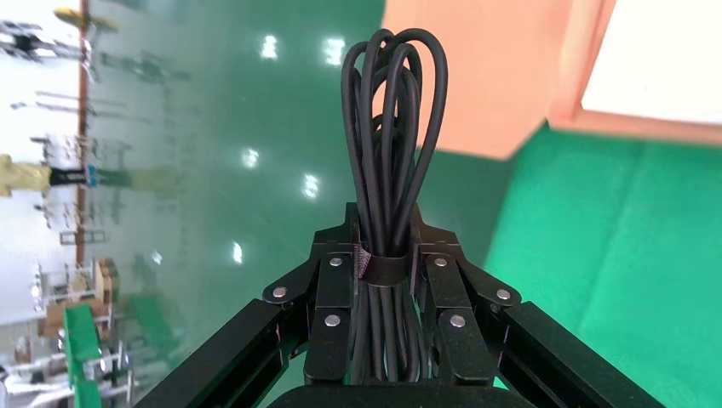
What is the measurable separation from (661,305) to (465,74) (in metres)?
0.284

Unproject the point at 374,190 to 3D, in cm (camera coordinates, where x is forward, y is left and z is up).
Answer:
(14.0, -0.5, 0.7)

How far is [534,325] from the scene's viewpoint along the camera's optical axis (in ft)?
0.314

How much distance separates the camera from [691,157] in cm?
30.3

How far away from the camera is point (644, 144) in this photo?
0.325m

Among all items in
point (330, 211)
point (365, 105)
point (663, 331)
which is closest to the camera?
point (365, 105)

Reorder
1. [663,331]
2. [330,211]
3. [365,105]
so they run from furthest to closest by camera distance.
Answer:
1. [330,211]
2. [663,331]
3. [365,105]

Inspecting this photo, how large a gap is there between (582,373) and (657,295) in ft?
1.065

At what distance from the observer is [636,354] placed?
0.336 m

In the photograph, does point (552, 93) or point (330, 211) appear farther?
point (330, 211)

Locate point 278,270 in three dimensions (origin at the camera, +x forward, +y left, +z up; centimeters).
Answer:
(77.8, 17.5, -13.1)

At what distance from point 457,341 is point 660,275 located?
33.5cm

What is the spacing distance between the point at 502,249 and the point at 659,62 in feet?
0.736

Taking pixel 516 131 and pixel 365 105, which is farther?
pixel 516 131

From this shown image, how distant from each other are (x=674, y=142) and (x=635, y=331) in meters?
0.171

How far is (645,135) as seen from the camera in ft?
1.062

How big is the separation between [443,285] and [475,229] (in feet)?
1.155

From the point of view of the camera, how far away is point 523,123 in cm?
35.7

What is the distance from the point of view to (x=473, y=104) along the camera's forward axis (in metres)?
0.387

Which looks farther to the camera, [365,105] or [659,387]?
[659,387]

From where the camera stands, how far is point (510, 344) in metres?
0.101

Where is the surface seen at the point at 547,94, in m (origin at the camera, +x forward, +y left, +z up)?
(0.343, -0.173, 0.106)

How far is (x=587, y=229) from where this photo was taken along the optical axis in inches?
14.15
